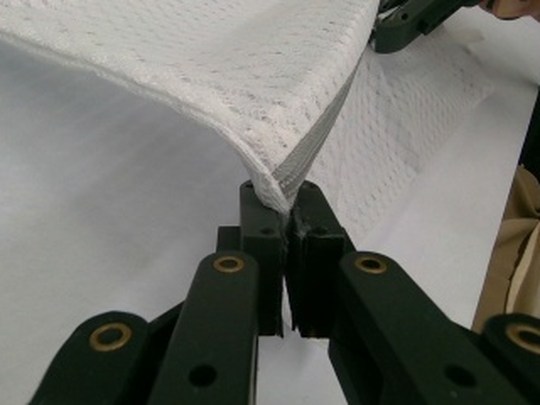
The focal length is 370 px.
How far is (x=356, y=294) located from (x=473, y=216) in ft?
0.655

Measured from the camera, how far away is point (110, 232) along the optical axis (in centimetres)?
12.3

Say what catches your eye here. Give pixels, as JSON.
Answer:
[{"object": "white mesh zippered bag", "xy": [237, 76]}]

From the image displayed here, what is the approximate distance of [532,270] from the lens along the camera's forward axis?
0.266 meters

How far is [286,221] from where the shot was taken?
3.70 inches

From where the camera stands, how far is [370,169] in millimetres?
197

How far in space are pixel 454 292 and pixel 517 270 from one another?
0.094 meters

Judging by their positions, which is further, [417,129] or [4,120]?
[417,129]

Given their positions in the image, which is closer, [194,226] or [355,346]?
[355,346]

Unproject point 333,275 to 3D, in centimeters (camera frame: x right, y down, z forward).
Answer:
(1.4, 1.6, 8.2)

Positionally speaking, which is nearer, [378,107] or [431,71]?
[378,107]

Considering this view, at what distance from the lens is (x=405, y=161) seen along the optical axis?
0.709 feet

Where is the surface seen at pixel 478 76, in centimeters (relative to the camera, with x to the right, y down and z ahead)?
(15.8, -9.6, 29.2)

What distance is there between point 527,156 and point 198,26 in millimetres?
310

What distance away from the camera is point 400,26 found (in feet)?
0.569

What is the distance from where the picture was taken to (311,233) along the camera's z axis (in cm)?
8.2

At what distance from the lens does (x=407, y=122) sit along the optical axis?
227mm

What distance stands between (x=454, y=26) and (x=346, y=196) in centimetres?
20.8
